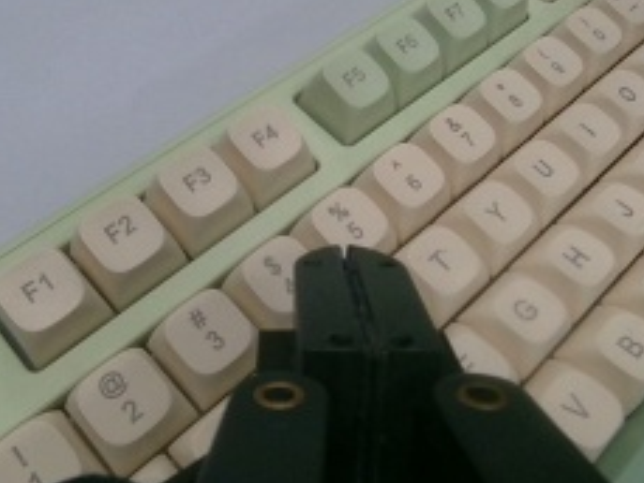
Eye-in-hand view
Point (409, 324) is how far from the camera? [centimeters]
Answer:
8.1
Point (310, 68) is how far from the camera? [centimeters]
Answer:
16.0
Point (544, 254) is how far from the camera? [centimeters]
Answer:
13.6
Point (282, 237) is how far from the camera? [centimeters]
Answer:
12.5
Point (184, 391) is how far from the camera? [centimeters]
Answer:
11.1
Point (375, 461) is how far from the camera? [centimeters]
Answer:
7.6
